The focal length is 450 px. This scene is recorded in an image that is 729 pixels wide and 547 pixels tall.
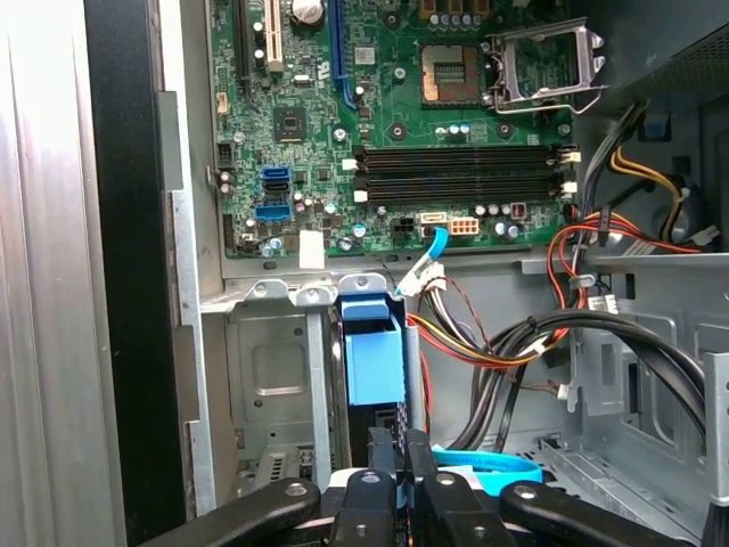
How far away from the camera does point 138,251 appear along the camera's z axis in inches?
5.61

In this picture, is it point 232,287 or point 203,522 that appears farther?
point 232,287

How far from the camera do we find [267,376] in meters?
0.320

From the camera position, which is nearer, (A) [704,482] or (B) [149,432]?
(B) [149,432]

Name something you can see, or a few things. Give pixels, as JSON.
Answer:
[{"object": "thin blue cable", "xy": [490, 465]}]

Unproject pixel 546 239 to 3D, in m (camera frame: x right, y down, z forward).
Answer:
(0.130, -0.028, 0.321)

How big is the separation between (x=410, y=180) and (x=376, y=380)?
0.175 meters

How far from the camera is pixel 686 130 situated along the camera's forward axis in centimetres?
33.7

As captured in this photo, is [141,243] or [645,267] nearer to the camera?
[141,243]

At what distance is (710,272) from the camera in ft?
0.700

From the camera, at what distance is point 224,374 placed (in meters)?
0.302

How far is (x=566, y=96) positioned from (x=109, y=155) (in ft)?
0.928

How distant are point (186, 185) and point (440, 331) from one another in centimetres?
17.3

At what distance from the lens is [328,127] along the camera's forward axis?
0.304 meters

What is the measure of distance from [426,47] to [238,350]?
24.7 centimetres

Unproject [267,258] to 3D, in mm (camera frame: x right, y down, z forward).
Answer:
(-66, -14, 307)

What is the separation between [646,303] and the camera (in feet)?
0.849

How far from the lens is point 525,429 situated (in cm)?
34.1
